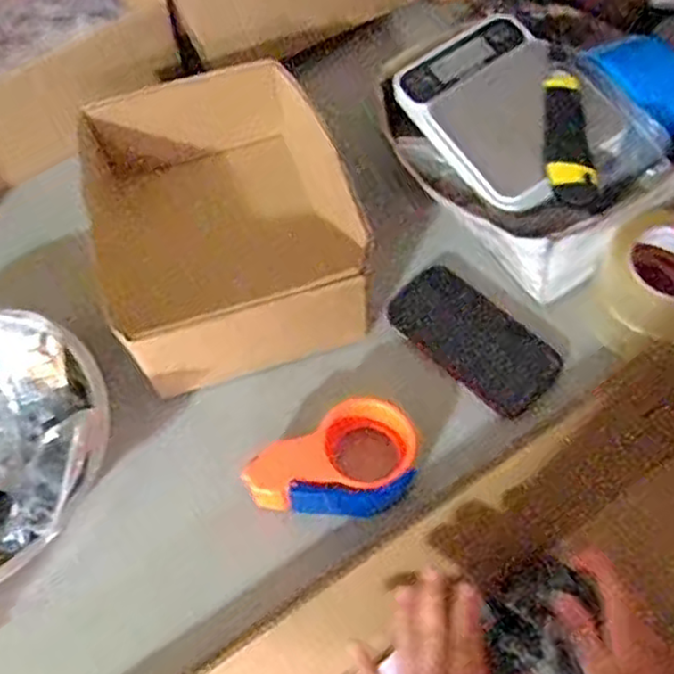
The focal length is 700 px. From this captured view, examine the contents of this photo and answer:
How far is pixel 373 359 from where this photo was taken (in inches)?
26.14

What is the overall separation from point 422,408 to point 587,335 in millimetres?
170

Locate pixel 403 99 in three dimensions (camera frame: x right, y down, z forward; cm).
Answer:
(6.9, -24.7, 72.6)

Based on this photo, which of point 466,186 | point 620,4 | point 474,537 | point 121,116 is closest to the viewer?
point 474,537

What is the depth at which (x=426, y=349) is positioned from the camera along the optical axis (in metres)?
0.653

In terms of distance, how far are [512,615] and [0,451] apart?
44.2 centimetres

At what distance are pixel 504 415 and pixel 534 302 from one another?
11.9cm

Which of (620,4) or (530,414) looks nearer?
(530,414)

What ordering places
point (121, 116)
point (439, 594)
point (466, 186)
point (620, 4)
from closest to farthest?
1. point (439, 594)
2. point (466, 186)
3. point (121, 116)
4. point (620, 4)

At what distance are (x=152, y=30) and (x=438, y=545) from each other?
2.184ft

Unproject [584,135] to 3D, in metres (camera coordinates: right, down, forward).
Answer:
(0.228, -0.186, 0.646)

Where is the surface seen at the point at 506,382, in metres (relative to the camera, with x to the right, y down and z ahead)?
(0.154, 0.041, 0.636)

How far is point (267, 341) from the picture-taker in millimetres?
655

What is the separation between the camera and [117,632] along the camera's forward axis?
609 millimetres

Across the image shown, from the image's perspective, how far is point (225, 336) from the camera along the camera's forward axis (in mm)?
640

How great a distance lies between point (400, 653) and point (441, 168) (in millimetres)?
439

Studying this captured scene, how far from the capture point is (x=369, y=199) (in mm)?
726

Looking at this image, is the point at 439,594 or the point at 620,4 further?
the point at 620,4

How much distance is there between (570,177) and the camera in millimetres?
611

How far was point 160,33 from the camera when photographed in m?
0.831

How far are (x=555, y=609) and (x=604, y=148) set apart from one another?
1.337 ft

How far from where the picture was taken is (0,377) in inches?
24.78
